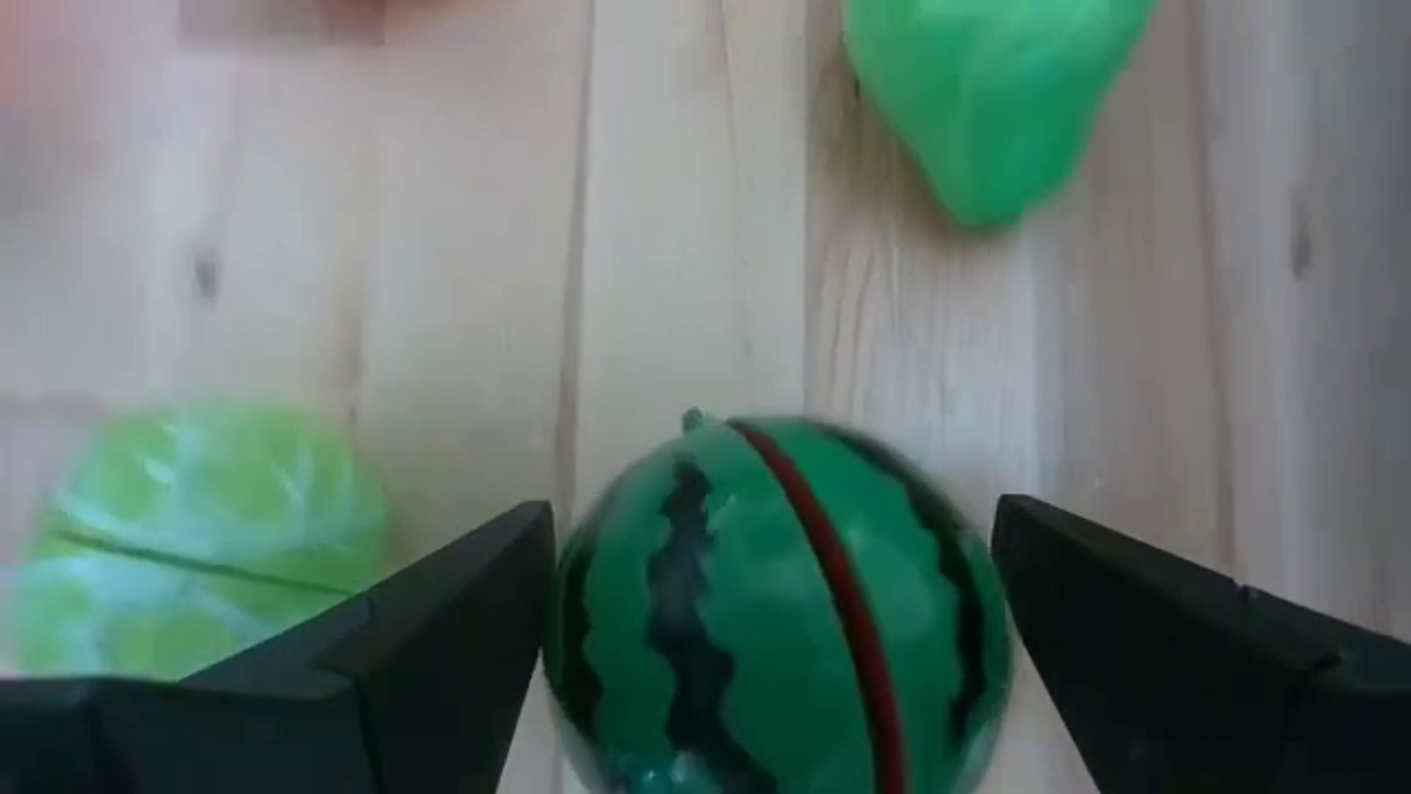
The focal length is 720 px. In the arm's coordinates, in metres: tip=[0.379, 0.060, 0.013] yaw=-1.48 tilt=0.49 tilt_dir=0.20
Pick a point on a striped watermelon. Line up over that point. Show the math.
Striped watermelon: pixel (770, 607)
Going straight down, the gripper lands at: (777, 523)
Gap right in the image ≈ -0.003 m
Gap up in the image ≈ -0.008 m
Image right, in the arm's axes = (cos(yaw), sin(yaw)) = (cos(-1.48), sin(-1.48)) = (0.091, -0.996)
Image up, in the arm's axes = (-sin(yaw), cos(yaw)) = (0.996, 0.091)
Move = gap right · image right + gap up · image up = -0.003 · (0.091, -0.996) + (-0.008) · (0.996, 0.091) = (-0.008, 0.002) m
Target = tip + move = (0.379, 0.060) + (-0.008, 0.002) = (0.371, 0.062) m
Distance to move = √((-0.008)² + 0.002²) = 0.008 m
Lined up to begin with (within 0.02 m)? 0.008 < 0.02, so yes
